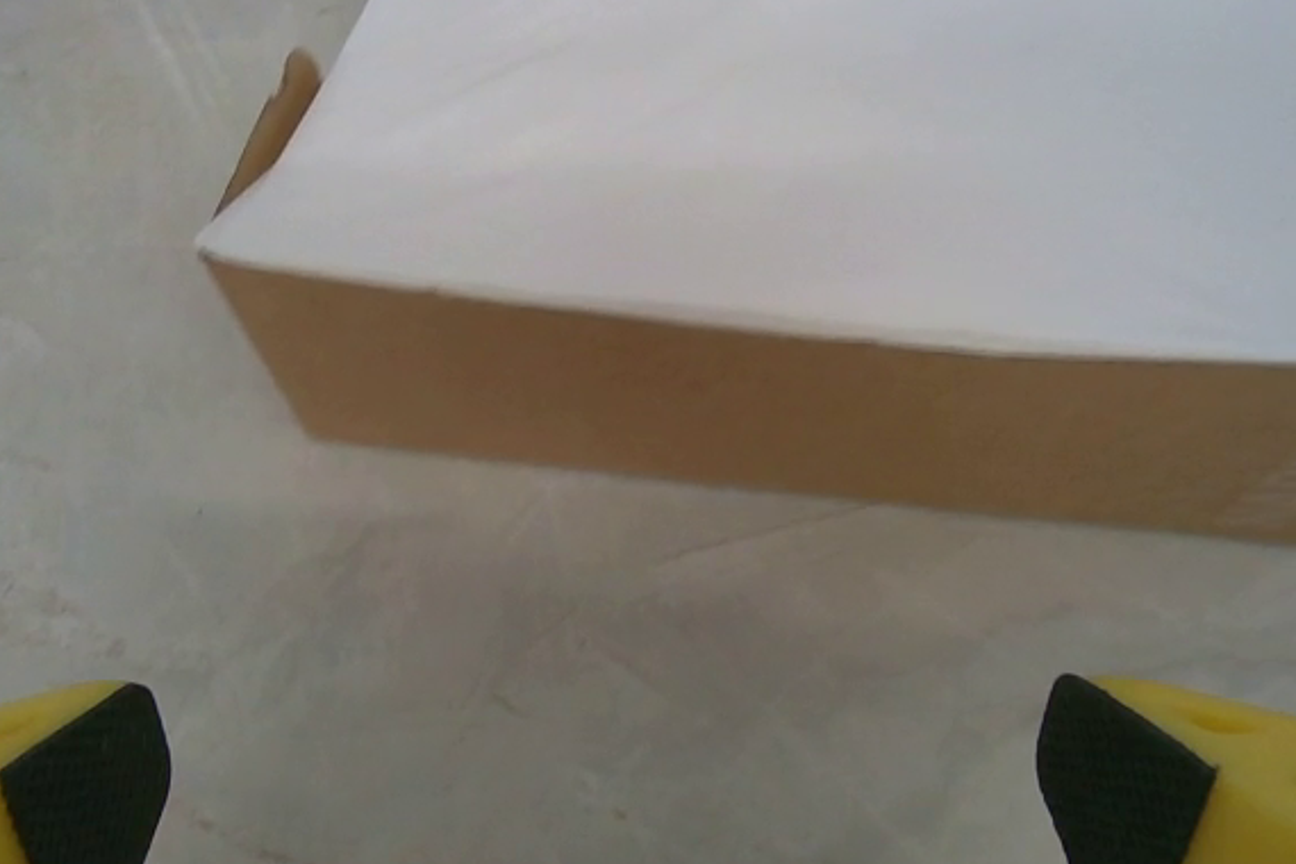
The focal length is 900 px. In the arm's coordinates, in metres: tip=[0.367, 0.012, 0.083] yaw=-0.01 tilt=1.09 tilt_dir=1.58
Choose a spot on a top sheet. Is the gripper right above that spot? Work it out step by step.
Top sheet: pixel (921, 94)
Where the gripper would land: (614, 845)
Error right in the image ≈ 0.058 m
Error up in the image ≈ 0.110 m
Image right, in the arm's axes = (cos(yaw), sin(yaw)) = (cos(-0.01), sin(-0.01)) = (1.000, -0.010)
Image up, in the arm's axes = (-sin(yaw), cos(yaw)) = (0.010, 1.000)
Move = error right * image right + error up * image up = 0.058 * (1.000, -0.010) + 0.110 * (0.010, 1.000) = (0.059, 0.109) m
New position = tip + move = (0.367, 0.012) + (0.059, 0.109) = (0.426, 0.121) m
Length of the move = sqrt(0.059^2 + 0.109^2) = 0.124 m
Lined up (within 0.02 m)? 0.124 >= 0.02, so no
